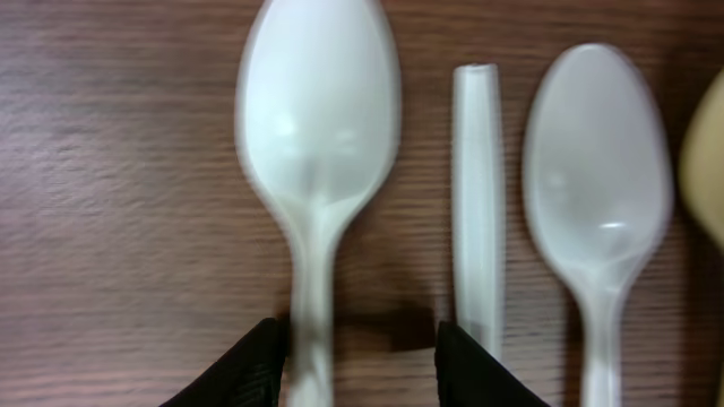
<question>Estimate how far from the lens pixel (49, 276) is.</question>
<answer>Close to 9.2 centimetres.</answer>
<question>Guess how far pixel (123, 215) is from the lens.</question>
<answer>The camera is 9.1 centimetres from pixel (123, 215).</answer>
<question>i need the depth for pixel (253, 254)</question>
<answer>It's roughly 9.4 centimetres from the lens.</answer>
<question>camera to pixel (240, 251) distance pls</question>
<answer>Approximately 9.4 centimetres.</answer>
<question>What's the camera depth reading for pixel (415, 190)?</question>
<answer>Depth: 9.5 centimetres.</answer>
